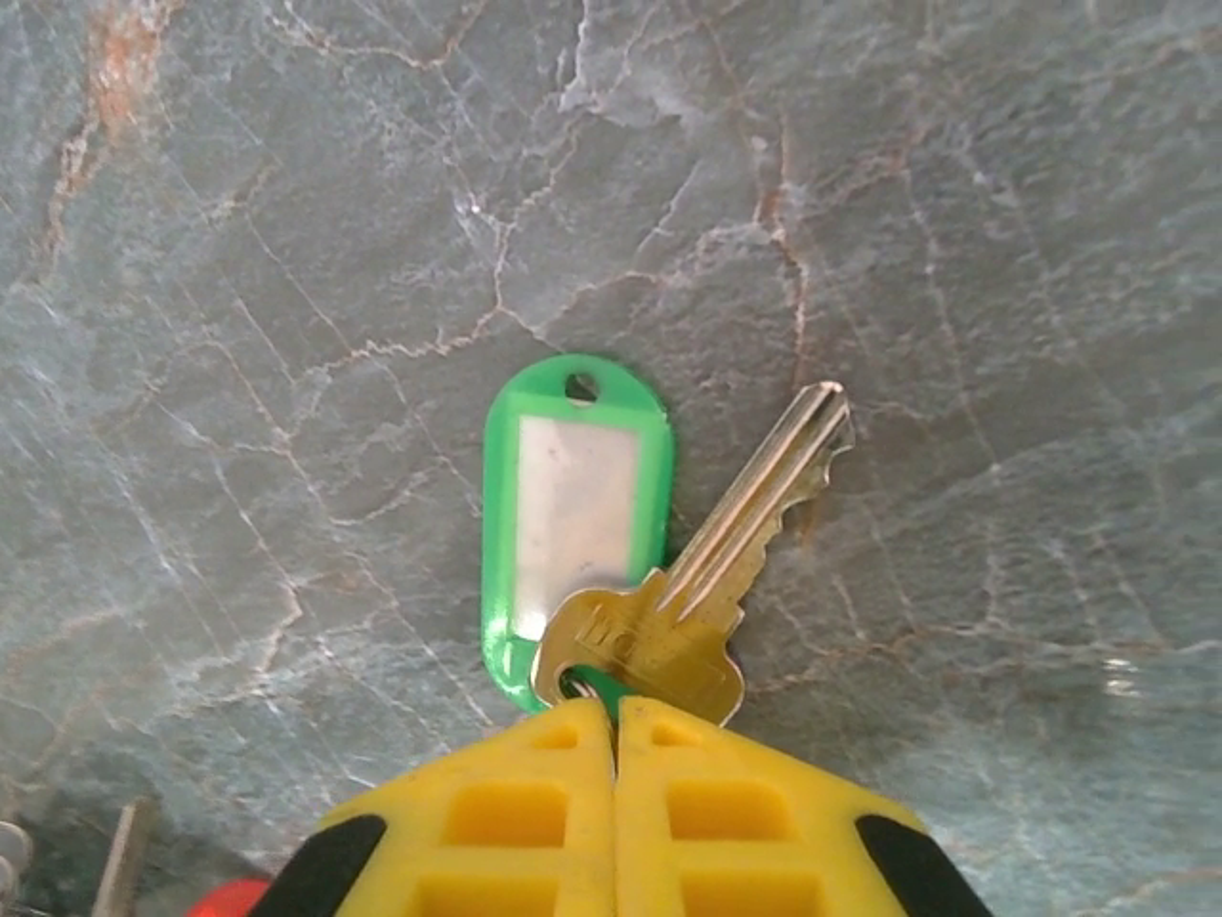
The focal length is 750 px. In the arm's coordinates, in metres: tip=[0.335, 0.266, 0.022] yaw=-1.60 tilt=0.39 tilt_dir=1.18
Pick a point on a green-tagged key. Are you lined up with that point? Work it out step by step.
Green-tagged key: at (692, 606)
Going straight down, the gripper lands at: (635, 709)
Error right in the image ≈ 0.007 m
Error up in the image ≈ 0.018 m
Image right, in the arm's axes = (cos(yaw), sin(yaw)) = (cos(-1.60), sin(-1.60)) = (-0.029, -1.000)
Image up, in the arm's axes = (-sin(yaw), cos(yaw)) = (1.000, -0.029)
Move = error right × image right + error up × image up = 0.007 × (-0.029, -1.000) + 0.018 × (1.000, -0.029) = (0.018, -0.008) m
Target = tip + move = (0.335, 0.266) + (0.018, -0.008) = (0.353, 0.258) m
Length of the move = √(0.018² + (-0.008)²) = 0.01970 m
Lined up (within 0.02 m)? 0.01970 < 0.02, so yes
